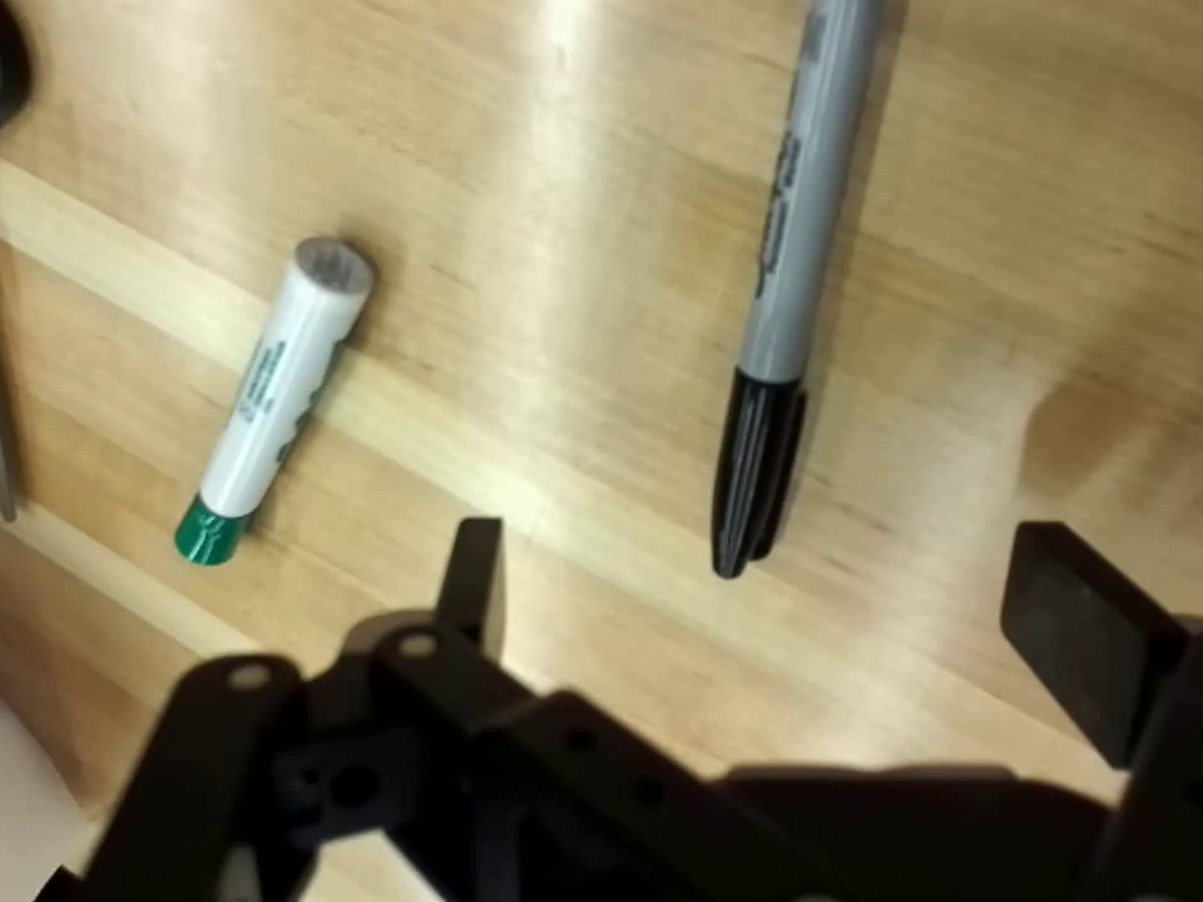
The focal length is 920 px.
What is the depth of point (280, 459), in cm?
24.4
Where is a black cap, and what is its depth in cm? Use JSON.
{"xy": [768, 402], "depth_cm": 17.0}
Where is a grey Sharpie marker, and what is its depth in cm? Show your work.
Pixel: (791, 277)
Edge pixels: (757, 280), (821, 292)
Apparent size = √((821 − 757)² + (292 − 280)²) = 65 px
Actual size ≈ 1.1 cm
Distance from the camera = focal length × actual size / apparent size = 920 × 1.1 / 65 = 15.6 cm
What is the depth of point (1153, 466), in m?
0.159
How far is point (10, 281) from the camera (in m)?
0.270
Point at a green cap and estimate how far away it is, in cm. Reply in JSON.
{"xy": [206, 534], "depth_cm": 26.3}
